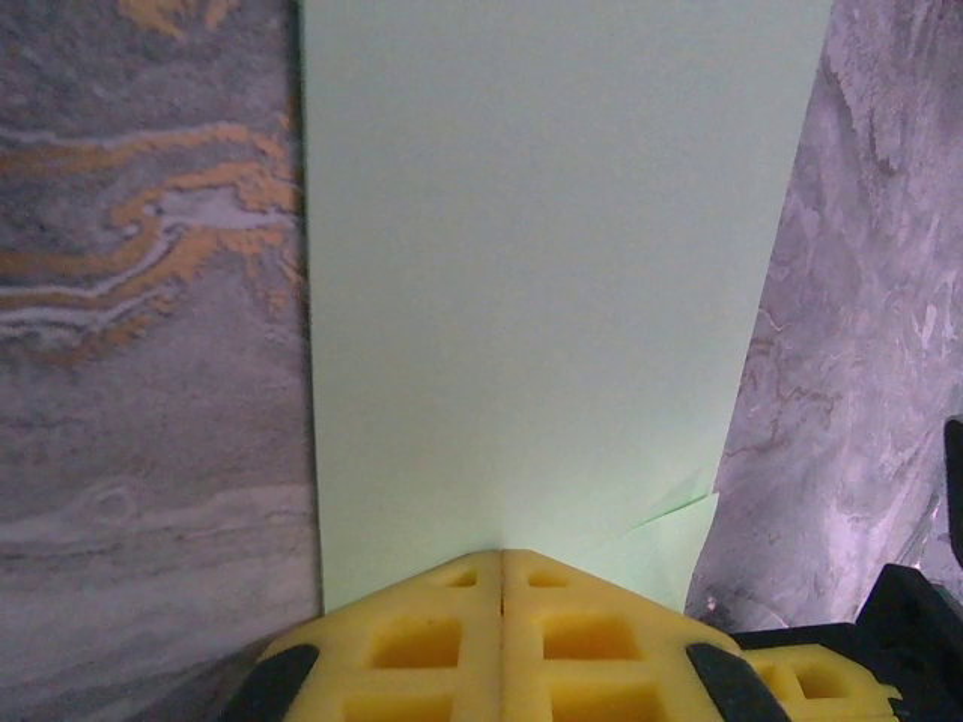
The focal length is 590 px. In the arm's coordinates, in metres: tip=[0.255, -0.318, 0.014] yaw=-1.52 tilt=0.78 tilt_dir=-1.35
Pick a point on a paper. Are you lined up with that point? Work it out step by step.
Paper: at (546, 179)
Where the gripper would land if it went straight down: (491, 580)
Offset right in the image ≈ 0.008 m
Offset up in the image ≈ 0.061 m
Image right, in the arm's axes = (cos(yaw), sin(yaw)) = (cos(-1.52), sin(-1.52)) = (0.051, -0.999)
Image up, in the arm's axes = (-sin(yaw), cos(yaw)) = (0.999, 0.051)
Move = offset right × image right + offset up × image up = 0.008 × (0.051, -0.999) + 0.061 × (0.999, 0.051) = (0.061, -0.005) m
Target = tip + move = (0.255, -0.318) + (0.061, -0.005) = (0.316, -0.323) m
Length of the move = √(0.061² + (-0.005)²) = 0.061 m
Lined up (within 0.02 m)? 0.061 ≥ 0.02, so no
